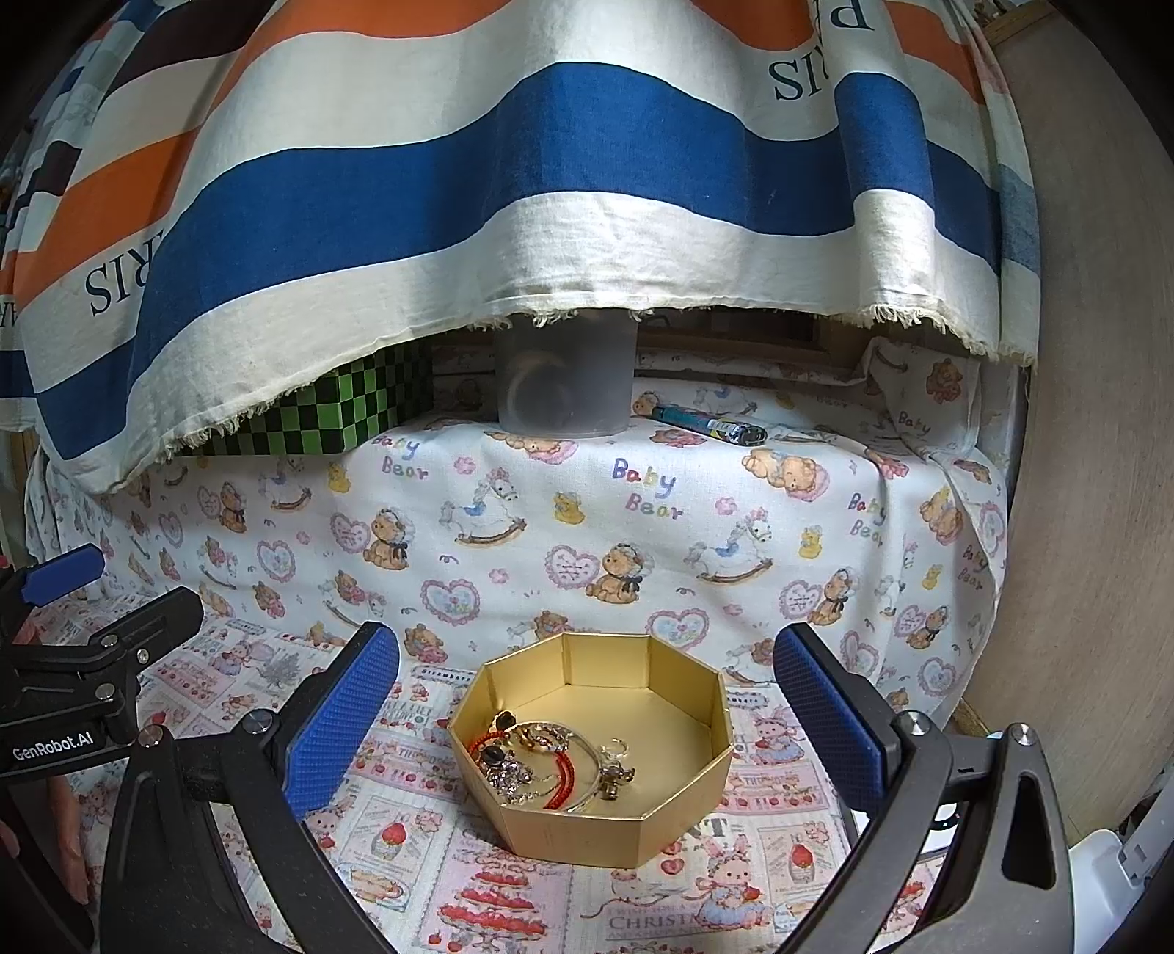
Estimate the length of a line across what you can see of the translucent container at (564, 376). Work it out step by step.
Real size ≈ 7.5 cm
Edge pixels: (496, 373), (633, 373)
Size in pixels = 633 - 496 = 137 px
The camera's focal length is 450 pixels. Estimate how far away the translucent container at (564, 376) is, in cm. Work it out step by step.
Distance = focal length × real size / size in pixels = 450 × 7.5 / 137 = 24.6 cm
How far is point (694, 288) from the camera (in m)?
0.18
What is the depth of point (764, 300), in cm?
21.9
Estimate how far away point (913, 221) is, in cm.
11.6
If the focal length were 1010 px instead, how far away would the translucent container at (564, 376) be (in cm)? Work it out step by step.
Distance = focal length × real size / size in pixels = 1010 × 7.5 / 137 = 55.3 cm
